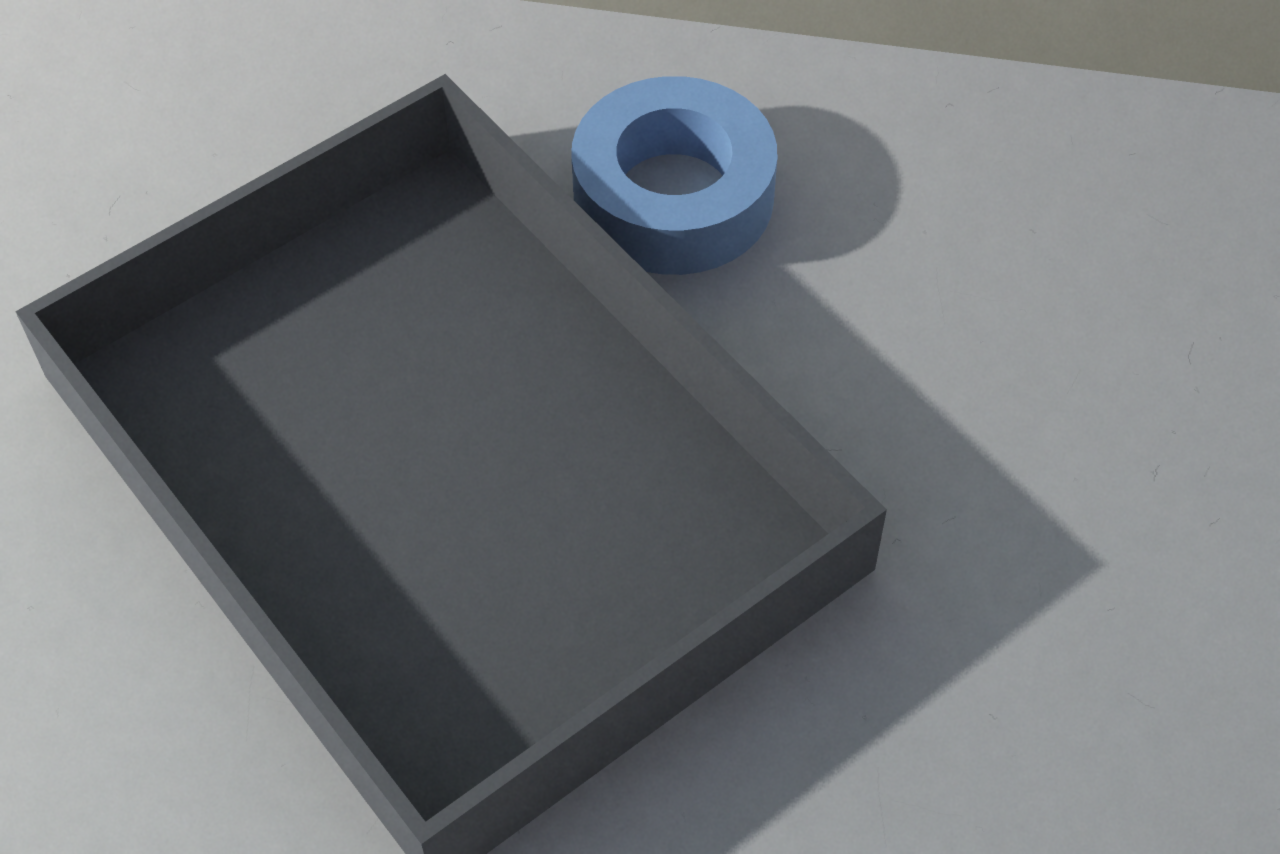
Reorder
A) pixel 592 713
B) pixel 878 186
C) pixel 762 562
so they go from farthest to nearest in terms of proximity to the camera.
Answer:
pixel 878 186
pixel 762 562
pixel 592 713

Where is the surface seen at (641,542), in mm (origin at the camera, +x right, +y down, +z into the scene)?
(0, 29, 470)

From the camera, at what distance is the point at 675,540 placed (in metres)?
0.47

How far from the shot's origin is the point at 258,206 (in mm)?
506

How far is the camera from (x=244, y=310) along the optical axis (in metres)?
0.51

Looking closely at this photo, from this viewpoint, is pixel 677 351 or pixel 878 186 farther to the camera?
pixel 878 186

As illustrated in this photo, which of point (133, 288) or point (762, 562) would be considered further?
point (133, 288)

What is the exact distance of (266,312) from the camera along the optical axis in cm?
51.1

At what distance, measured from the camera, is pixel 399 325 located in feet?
1.67

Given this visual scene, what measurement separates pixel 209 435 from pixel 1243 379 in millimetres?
271

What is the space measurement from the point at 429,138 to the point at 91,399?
0.13m

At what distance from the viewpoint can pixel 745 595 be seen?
1.419 ft

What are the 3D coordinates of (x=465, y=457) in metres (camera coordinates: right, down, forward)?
(-0.045, 0.008, 0.484)

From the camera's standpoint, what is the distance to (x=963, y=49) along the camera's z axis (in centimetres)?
84.9

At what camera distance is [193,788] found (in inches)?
17.23

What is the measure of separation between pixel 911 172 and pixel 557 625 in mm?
177

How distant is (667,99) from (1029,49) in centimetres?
35.9
